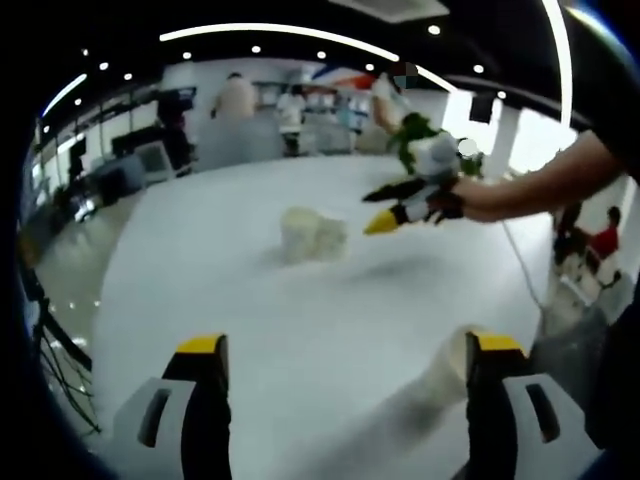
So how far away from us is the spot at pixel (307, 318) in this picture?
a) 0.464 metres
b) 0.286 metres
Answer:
b
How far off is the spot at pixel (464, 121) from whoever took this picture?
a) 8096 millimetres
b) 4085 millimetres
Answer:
b
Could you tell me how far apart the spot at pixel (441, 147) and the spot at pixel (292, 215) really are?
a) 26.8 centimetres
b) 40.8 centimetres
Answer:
a
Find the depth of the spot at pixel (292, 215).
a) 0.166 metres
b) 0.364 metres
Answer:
b
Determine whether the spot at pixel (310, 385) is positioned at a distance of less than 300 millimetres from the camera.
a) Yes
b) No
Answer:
a
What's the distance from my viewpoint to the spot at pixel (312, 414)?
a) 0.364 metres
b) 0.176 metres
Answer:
b
